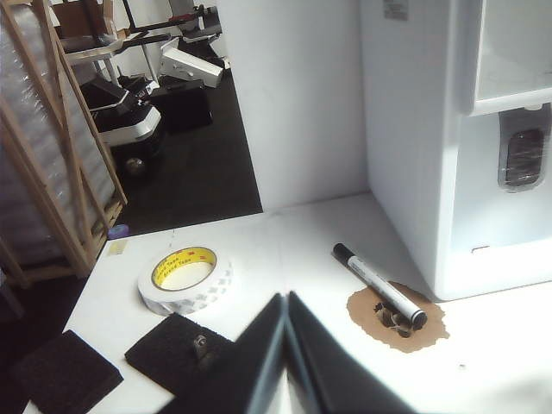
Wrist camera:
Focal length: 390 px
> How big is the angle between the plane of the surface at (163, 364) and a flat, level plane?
approximately 3 deg
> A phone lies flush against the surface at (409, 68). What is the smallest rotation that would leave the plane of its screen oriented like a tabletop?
approximately 88 deg
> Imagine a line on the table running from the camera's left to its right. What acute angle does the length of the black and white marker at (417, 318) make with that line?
approximately 61 deg
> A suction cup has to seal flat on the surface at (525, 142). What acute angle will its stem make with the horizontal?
approximately 10 deg
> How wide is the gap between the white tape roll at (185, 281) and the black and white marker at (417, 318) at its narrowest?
approximately 13.3 centimeters
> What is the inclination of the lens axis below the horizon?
approximately 34 deg
